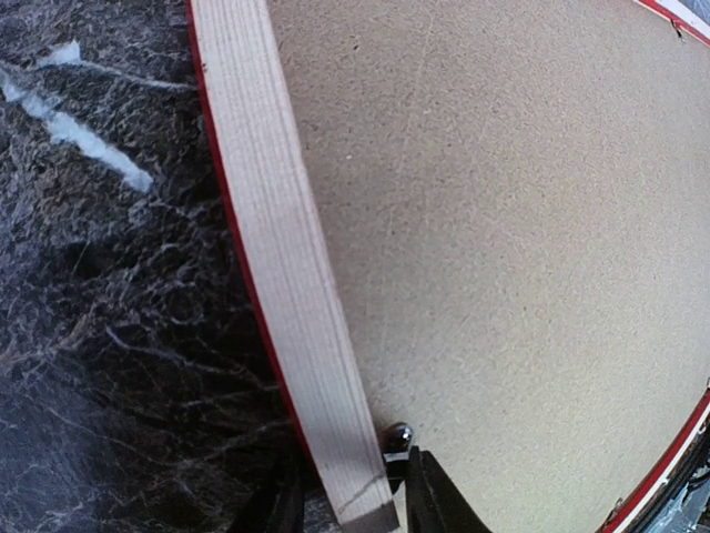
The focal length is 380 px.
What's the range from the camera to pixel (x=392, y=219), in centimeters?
9.1 centimeters.
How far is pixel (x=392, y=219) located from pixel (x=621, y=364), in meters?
0.132 meters.
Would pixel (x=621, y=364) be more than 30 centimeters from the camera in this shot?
No.
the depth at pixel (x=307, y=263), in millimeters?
73 millimeters.
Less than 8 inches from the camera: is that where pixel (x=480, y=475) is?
Yes.
